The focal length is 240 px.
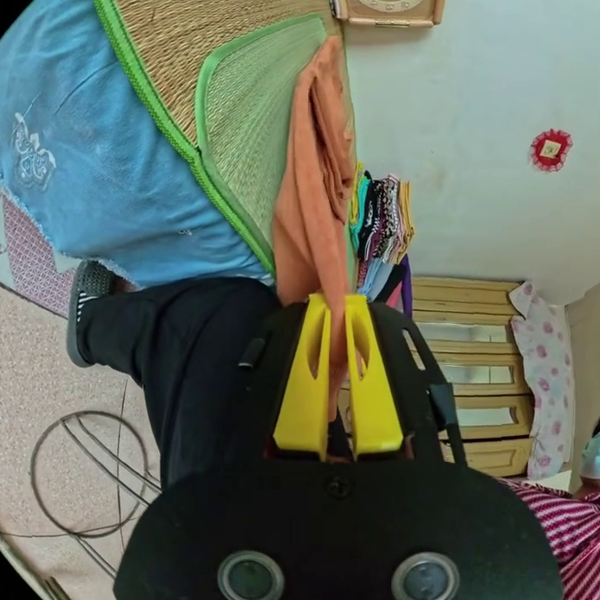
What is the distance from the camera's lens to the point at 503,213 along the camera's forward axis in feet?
4.485

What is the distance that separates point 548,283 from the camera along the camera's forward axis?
187.6 cm

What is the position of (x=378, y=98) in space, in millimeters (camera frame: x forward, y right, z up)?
(969, 368, 1072)

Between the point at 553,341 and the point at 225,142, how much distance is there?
316.5 cm

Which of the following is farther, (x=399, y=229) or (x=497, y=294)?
(x=497, y=294)

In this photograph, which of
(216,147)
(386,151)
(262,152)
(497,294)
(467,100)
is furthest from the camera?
(497,294)

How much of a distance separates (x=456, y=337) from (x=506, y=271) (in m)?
0.954

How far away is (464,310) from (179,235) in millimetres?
2644

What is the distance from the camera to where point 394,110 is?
1006mm

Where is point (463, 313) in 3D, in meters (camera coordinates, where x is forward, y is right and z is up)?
(2.143, 1.695, -0.145)

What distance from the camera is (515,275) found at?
1981 mm

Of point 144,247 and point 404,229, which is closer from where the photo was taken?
point 144,247

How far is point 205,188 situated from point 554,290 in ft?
12.188

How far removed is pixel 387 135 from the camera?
116.9 centimetres

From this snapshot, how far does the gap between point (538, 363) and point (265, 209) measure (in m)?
2.800

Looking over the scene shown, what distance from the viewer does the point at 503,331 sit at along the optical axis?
194.7 centimetres

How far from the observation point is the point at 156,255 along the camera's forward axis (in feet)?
1.202

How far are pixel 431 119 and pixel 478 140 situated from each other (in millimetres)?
325

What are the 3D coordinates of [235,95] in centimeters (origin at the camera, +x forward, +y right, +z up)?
(24.0, -9.4, 25.7)

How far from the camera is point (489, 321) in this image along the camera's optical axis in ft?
6.606

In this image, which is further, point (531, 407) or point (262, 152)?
point (531, 407)

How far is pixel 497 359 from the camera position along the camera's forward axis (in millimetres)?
1874

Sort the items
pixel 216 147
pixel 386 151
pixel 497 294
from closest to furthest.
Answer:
pixel 216 147
pixel 386 151
pixel 497 294
